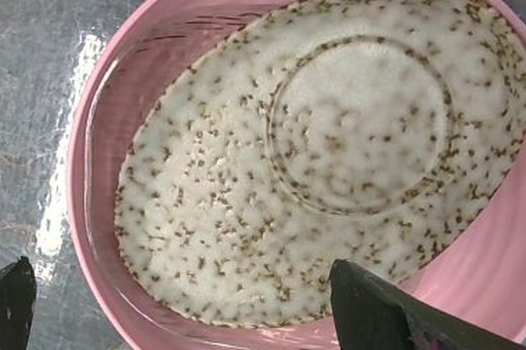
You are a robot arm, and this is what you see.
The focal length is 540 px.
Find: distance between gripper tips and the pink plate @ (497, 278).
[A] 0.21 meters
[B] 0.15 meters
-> [B]
